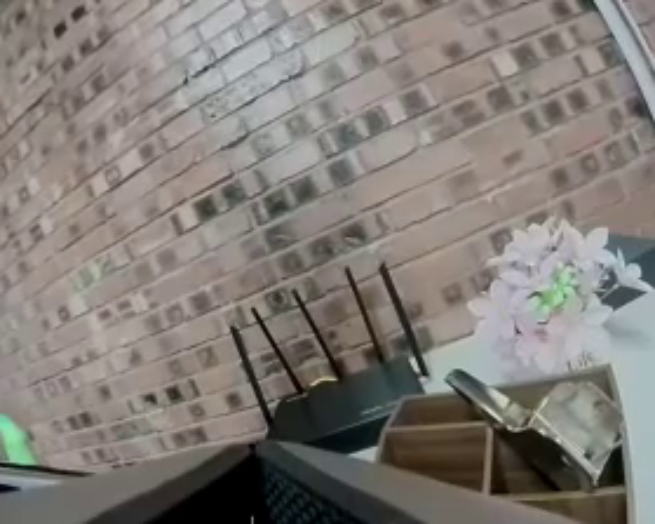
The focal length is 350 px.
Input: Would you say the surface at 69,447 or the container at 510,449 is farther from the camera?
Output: surface at 69,447
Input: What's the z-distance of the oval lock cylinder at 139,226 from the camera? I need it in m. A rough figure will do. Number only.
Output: Not in view
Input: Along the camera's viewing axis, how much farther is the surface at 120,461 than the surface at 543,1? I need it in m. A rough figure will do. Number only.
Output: 0.23
